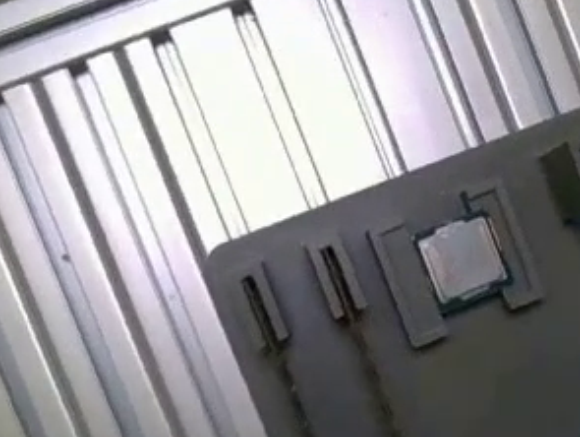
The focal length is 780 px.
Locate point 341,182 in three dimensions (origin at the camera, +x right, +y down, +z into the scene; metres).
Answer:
(0.024, -0.016, 0.362)

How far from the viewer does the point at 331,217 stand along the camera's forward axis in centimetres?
35.3

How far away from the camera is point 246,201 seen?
0.362 m

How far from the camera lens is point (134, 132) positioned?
0.365m

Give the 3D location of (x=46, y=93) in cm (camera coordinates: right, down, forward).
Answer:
(-10.8, -5.5, 36.8)

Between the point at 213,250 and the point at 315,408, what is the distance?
0.276 feet

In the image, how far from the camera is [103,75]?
14.49 inches

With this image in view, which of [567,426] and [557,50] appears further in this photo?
[557,50]

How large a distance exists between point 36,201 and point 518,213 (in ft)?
0.717

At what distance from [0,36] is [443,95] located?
0.655 feet

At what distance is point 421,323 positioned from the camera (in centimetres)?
33.9

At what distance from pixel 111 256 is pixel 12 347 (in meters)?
0.060

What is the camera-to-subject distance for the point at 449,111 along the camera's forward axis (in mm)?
365

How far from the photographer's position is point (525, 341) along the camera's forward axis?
34.6 cm

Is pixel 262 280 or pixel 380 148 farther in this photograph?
pixel 380 148

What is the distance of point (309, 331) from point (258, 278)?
1.49 inches

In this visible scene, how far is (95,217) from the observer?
362mm

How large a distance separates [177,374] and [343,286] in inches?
3.44

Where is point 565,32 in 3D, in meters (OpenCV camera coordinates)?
(0.131, -0.088, 0.371)

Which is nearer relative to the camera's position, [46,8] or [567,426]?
[567,426]

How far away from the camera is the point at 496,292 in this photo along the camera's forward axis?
347mm
